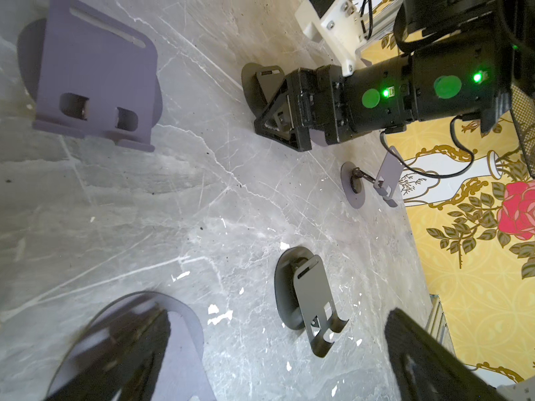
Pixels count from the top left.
Which direction and how far sideways to align the fingertips with the low stand at (306, 309)?
[A] left 3.5cm
[B] right 3.5cm

B

Give the along-axis distance from the fingertip plane to the low stand at (306, 309).
[A] 35.5cm
[B] 9.6cm
[C] 18.5cm

B

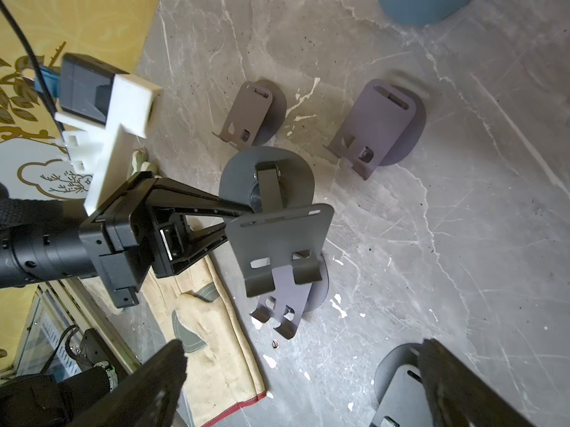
Which direction and how far sideways to align the fingertips with the grey sheet-metal phone stand at (380, 131)?
[A] right 8.1cm
[B] left 8.1cm

A

Give the along-axis distance from the fingertip plane to the grey sheet-metal phone stand at (380, 131).
[A] 33.6cm
[B] 19.3cm
[C] 58.7cm

B

